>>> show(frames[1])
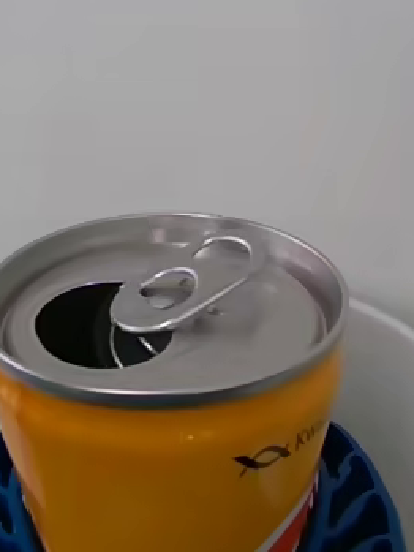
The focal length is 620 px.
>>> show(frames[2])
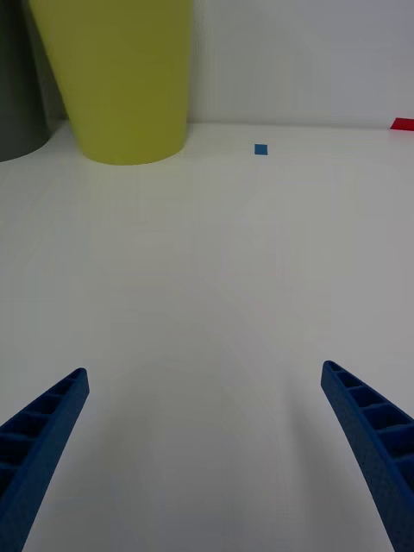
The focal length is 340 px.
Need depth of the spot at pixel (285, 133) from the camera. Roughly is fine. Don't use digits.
Five hundred forty-seven millimetres.
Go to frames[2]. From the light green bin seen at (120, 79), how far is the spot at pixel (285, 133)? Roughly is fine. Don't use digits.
Two hundred eighty-two millimetres.
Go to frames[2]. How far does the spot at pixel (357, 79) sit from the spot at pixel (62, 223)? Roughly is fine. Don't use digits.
Four hundred ninety-one millimetres.
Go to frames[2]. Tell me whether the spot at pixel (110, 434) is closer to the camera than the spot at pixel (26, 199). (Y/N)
Y.
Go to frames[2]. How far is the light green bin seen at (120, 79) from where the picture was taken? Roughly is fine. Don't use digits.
Three hundred seventy-eight millimetres.
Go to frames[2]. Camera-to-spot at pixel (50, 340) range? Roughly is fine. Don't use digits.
Two hundred forty-two millimetres.
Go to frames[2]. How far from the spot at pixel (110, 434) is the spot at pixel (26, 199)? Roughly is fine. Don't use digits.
Three hundred three millimetres.
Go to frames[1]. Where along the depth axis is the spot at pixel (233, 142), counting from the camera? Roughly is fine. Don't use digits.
Three hundred seventy-three millimetres.
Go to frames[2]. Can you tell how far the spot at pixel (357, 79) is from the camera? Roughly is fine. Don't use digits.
Five hundred twenty millimetres.
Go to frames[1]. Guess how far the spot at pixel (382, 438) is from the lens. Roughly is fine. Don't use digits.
Three hundred fifty-eight millimetres.
